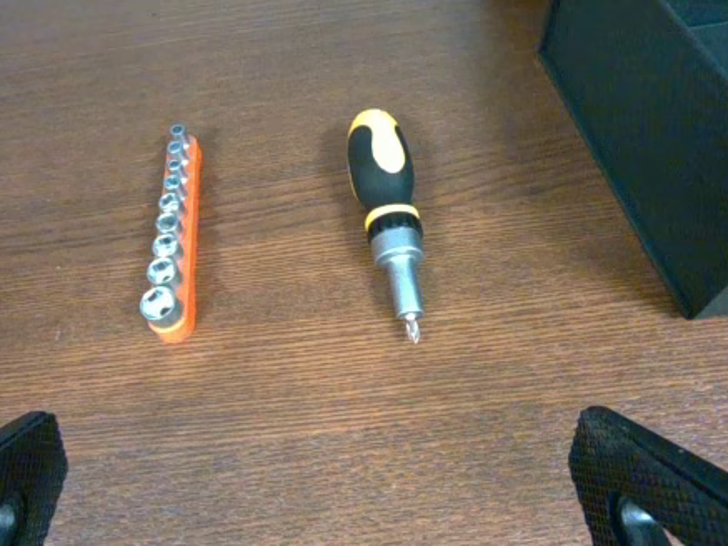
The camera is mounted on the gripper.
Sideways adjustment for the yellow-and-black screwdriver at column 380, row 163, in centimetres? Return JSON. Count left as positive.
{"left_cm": -2.8}
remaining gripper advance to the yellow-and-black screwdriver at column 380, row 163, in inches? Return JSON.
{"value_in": 6.6}
